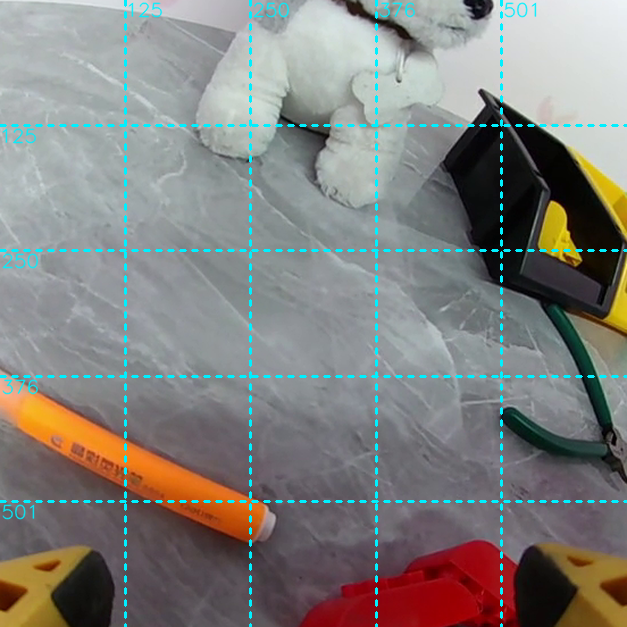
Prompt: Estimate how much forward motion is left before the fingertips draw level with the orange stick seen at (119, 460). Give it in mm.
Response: 55 mm.

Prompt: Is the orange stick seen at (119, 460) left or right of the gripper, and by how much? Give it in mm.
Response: 68 mm to the left.

